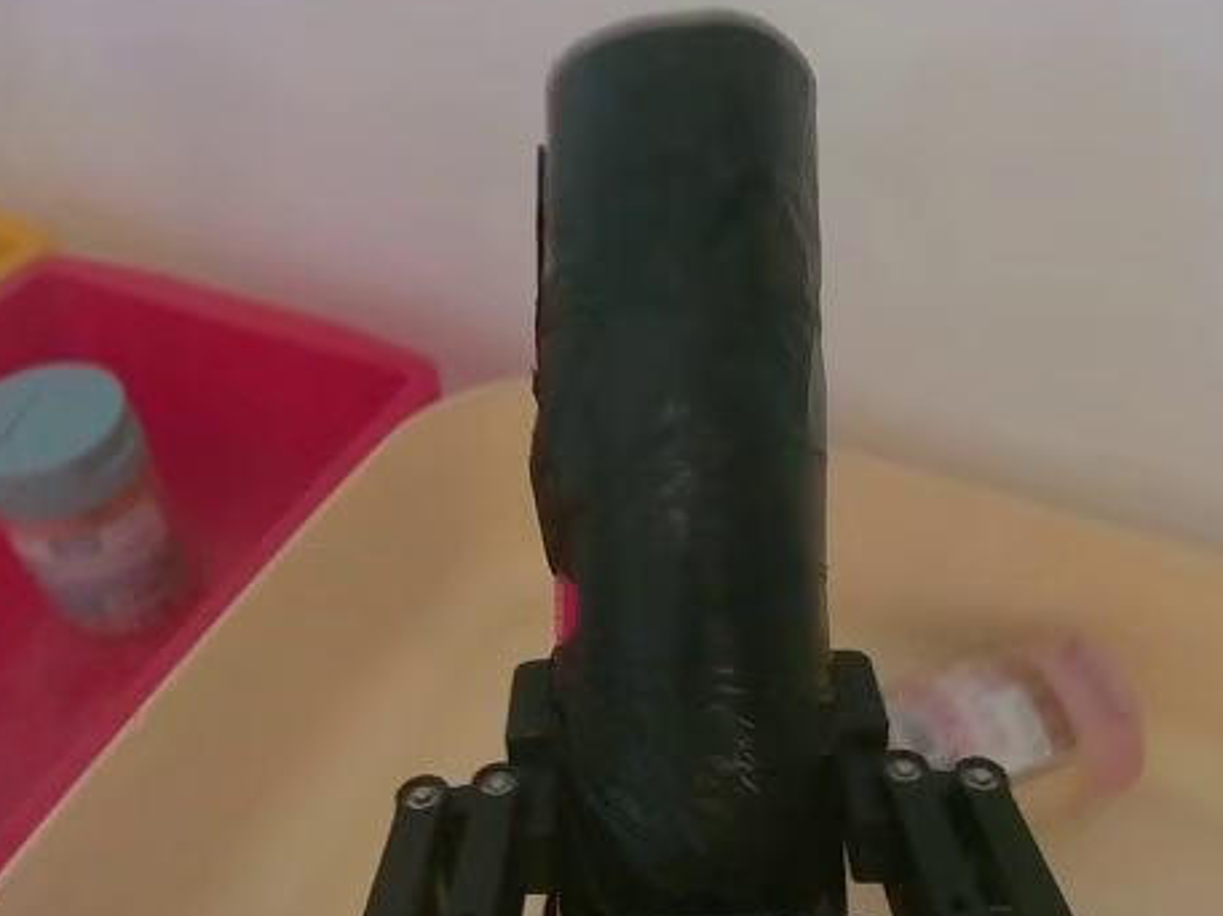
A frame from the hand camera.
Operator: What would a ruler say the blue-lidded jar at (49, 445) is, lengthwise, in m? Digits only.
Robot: 0.088
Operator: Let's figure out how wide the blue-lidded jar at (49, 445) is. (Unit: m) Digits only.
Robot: 0.045
